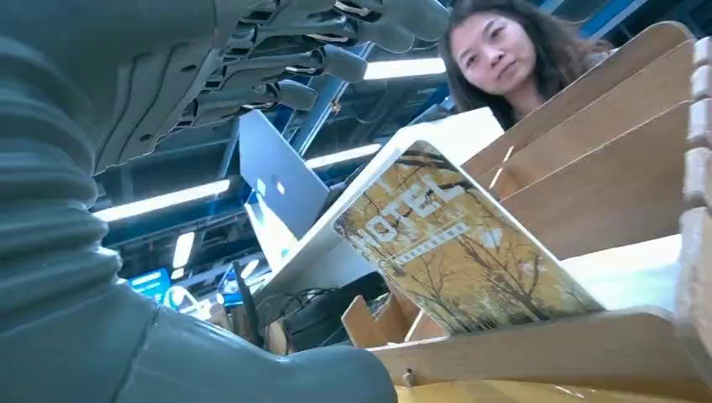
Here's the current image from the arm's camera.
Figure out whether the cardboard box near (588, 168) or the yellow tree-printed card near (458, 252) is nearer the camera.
The yellow tree-printed card.
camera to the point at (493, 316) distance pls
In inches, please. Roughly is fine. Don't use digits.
Four inches.
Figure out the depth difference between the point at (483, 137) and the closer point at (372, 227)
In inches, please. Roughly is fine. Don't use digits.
Seventeen inches.
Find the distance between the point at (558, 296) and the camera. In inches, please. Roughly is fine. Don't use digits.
Three inches.
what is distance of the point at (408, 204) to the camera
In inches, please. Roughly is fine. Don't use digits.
Four inches.
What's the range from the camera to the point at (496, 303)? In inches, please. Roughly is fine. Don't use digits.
Four inches.
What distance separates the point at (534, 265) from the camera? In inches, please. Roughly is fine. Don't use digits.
Three inches.
